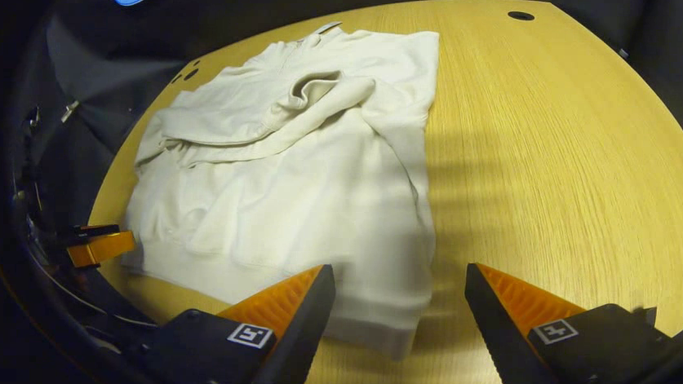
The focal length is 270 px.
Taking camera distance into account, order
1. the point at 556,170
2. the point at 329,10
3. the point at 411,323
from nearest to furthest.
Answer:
the point at 411,323 → the point at 556,170 → the point at 329,10

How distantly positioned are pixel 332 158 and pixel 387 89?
0.312 feet

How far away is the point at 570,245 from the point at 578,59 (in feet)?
1.069

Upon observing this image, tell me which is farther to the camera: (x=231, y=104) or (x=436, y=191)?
(x=231, y=104)

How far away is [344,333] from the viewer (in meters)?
0.154

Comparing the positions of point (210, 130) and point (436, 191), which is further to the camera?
point (210, 130)

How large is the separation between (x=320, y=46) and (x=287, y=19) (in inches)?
11.86

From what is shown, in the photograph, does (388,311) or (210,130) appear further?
(210,130)

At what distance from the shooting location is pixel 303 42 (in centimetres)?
42.9

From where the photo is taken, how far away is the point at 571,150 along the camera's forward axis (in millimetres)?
170

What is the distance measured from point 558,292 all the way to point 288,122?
301mm

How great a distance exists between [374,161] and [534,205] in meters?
0.141

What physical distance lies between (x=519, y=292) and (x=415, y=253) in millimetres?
80

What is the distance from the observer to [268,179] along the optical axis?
0.798 ft

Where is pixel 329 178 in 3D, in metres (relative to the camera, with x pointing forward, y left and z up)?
(0.218, 0.010, 0.012)

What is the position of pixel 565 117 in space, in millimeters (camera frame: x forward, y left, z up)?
(187, -226, 81)

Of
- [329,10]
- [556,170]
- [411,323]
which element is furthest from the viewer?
[329,10]

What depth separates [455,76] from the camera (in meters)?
0.268

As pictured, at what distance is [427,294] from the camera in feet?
0.495

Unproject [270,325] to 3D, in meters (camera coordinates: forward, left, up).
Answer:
(0.093, 0.032, -0.063)

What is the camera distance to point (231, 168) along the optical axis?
0.294m

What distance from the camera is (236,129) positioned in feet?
0.982

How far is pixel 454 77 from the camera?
267 millimetres
